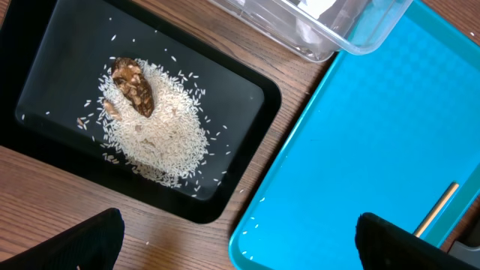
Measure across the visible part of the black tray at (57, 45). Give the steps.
Physical size ~ 20.1 cm
Endpoints: (94, 181), (159, 19)
Size in pixels = sqrt((159 - 94)**2 + (181 - 19)**2) = 175 px
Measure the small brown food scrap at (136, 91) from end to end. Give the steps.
Physical size ~ 7.0 cm
Endpoints: (117, 57), (149, 115)
Size in pixels = sqrt((149 - 117)**2 + (115 - 57)**2) = 66 px
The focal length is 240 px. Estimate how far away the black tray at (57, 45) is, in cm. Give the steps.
Distance from the camera = focal length * physical size / size in pixels = 240 * 20.1 / 175 = 27.6 cm
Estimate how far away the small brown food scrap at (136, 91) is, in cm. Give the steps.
Distance from the camera = focal length * physical size / size in pixels = 240 * 7.0 / 66 = 25.5 cm
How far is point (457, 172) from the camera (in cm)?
36.3
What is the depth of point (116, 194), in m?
0.305
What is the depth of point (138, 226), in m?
0.318
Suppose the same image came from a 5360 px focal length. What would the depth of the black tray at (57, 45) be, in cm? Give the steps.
Distance from the camera = focal length * physical size / size in pixels = 5360 * 20.1 / 175 = 615.6 cm
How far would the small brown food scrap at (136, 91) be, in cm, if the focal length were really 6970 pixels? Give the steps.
Distance from the camera = focal length * physical size / size in pixels = 6970 * 7.0 / 66 = 739.2 cm
